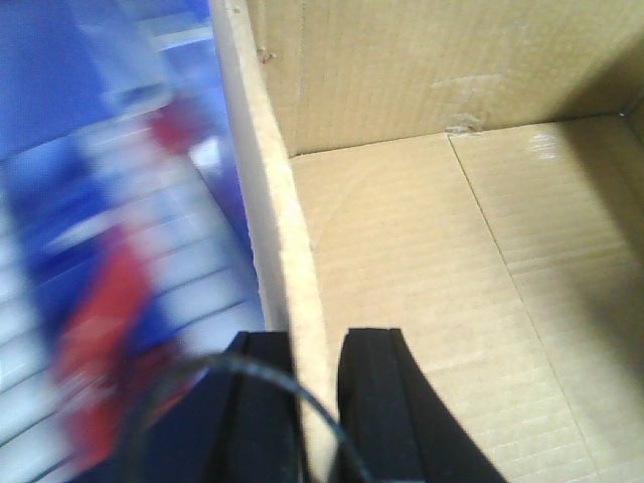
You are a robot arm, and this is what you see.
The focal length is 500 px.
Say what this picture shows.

A close-up of two black gripper fingers on either side of the edge of an open cardboard box, with a blurry blue, red and white background on the left.

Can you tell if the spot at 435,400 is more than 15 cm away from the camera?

No.

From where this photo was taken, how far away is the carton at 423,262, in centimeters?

31.7 cm.

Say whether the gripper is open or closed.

Partly open, around the box's edge

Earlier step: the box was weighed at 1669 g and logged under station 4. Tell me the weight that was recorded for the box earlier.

The box was recorded at 1669 g.

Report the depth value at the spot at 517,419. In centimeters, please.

27.5 cm.

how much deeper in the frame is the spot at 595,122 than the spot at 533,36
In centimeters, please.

9.0 cm.

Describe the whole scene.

The inside of an empty-looking brown cardboard box fills the right side of the view, with a thin seam running along its bottom. Two black gripper fingers straddle the box's edge at the bottom of the picture, and a dark, curved cable-like strand crosses in front of them. On the left, outside the box, is a blurry area of blue, red and white.

